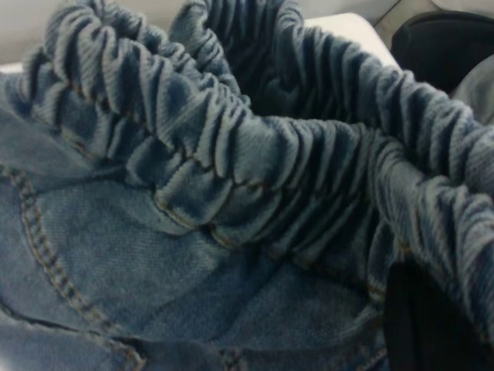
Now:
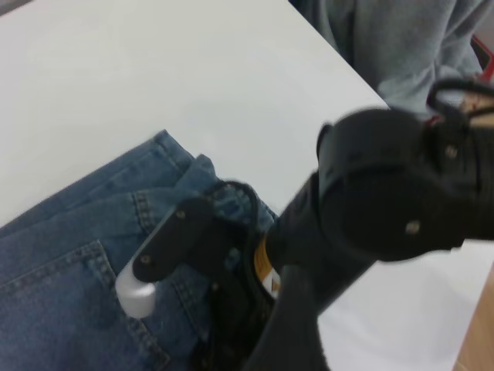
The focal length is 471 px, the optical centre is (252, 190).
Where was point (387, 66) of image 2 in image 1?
out of view
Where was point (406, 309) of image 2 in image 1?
out of view
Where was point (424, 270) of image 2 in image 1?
out of view
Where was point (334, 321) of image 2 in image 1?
out of view
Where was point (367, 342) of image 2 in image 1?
out of view
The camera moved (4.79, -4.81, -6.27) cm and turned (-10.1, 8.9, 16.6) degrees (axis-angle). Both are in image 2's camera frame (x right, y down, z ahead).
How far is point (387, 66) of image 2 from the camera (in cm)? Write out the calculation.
Match in image 1: out of view, so can't triangulate
Depth by eye ≈ 70.9 cm
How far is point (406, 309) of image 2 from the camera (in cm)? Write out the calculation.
Match in image 1: out of view, so can't triangulate
Depth by eye ≈ 47.0 cm
